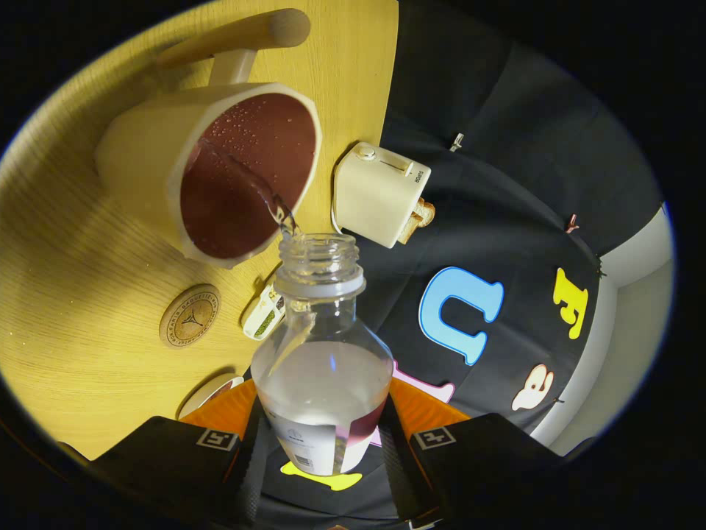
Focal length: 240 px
The distance separating the spot at pixel column 337, row 107 and the round cork coaster @ column 190, row 316 is roughly 383 millimeters.
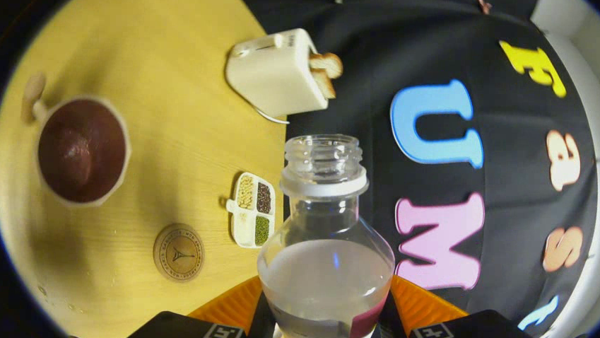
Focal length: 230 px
The distance separating the spot at pixel column 168, row 87 and the spot at pixel column 179, row 78 is roughly 33 millimeters.
